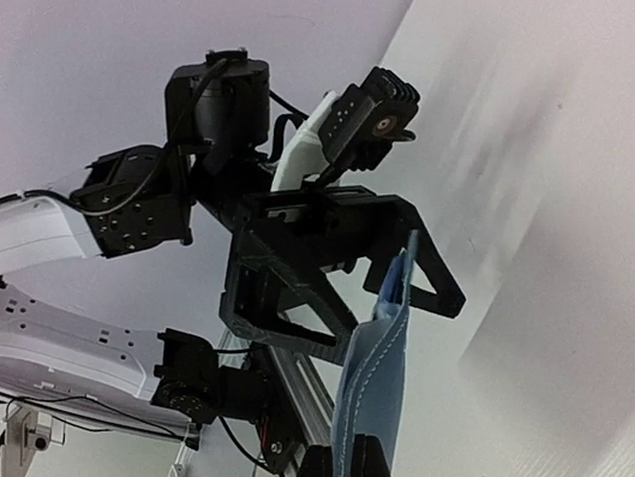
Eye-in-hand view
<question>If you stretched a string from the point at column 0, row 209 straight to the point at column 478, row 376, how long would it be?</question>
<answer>Roughly 0.383 metres in a straight line.</answer>
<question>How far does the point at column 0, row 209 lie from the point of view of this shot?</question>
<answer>I'd say 0.264 metres.</answer>
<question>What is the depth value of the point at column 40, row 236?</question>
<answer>Roughly 0.266 metres from the viewpoint.</answer>
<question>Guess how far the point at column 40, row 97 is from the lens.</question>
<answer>The point at column 40, row 97 sits about 0.445 metres away.</answer>
